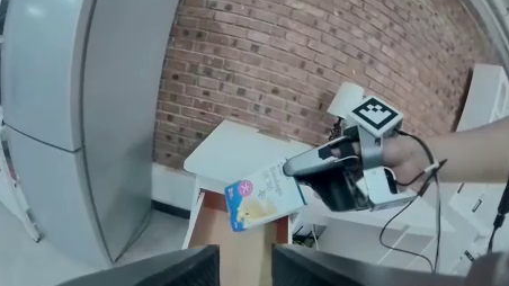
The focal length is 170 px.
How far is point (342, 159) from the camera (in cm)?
21.0
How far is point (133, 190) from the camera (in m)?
0.800
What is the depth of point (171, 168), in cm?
105.3
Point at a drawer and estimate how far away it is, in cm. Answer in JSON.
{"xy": [243, 259], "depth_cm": 48.7}
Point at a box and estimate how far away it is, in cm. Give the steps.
Pixel: (261, 198)
Endpoints: (252, 174), (271, 221)
Apparent size = √((271 - 252)² + (221 - 174)²) = 51 px
Real size ≈ 8.3 cm
Distance from the camera = focal length × real size / apparent size = 170 × 8.3 / 51 = 27.7 cm
